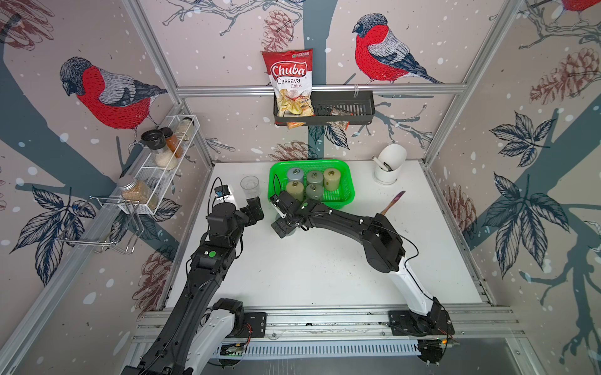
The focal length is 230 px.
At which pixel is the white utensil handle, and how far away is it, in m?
(382, 166), 1.061 m
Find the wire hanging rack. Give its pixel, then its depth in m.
(130, 201), 0.608 m
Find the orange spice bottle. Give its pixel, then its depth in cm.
(172, 141), 76.3 cm
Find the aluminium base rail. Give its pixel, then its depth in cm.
(326, 323), 75.7 cm
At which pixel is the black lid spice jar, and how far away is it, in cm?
(155, 140), 68.9 cm
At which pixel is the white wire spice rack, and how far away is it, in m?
(142, 192), 0.623 m
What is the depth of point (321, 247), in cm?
91.8
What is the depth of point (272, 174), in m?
1.055
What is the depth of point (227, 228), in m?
0.559
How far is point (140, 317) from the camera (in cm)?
75.6
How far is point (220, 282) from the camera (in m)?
0.520
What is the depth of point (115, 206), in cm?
62.6
